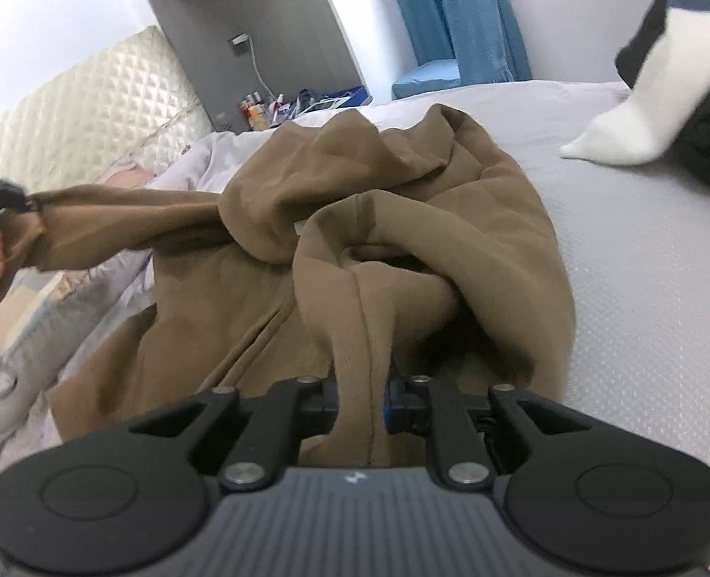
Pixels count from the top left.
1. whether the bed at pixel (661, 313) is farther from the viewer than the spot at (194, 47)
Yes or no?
No.
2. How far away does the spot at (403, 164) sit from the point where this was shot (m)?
Depth: 0.304 metres.
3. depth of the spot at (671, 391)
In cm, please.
16.8 centimetres, roughly.
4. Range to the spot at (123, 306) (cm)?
The camera is 54.4 centimetres from the spot at (123, 306).
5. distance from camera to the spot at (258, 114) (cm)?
Somewhere near 132.3 centimetres.
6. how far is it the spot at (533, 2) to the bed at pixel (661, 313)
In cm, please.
I get 220.9 centimetres.
